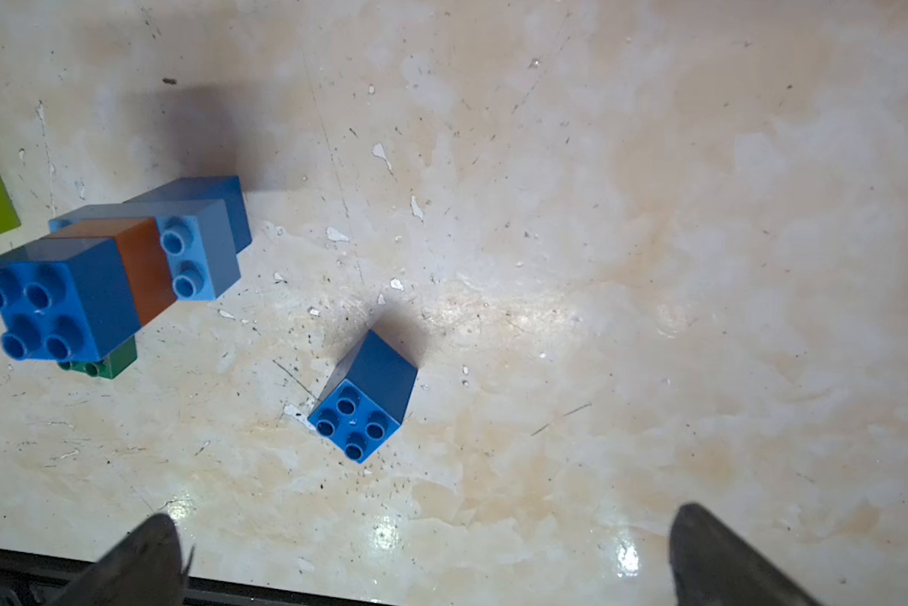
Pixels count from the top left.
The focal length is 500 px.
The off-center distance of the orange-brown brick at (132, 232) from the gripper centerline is 10.0 centimeters left.
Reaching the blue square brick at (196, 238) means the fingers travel 8.3 centimeters left, 1.3 centimeters up and 9.8 centimeters forward.
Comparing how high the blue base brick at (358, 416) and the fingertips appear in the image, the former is higher.
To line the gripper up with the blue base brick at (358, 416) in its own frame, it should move 3.0 centimeters left and 6.8 centimeters down.
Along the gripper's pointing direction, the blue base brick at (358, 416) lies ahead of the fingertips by 10.1 centimeters.
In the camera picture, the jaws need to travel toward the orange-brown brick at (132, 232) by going up.
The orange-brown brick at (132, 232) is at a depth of 16.8 centimeters.
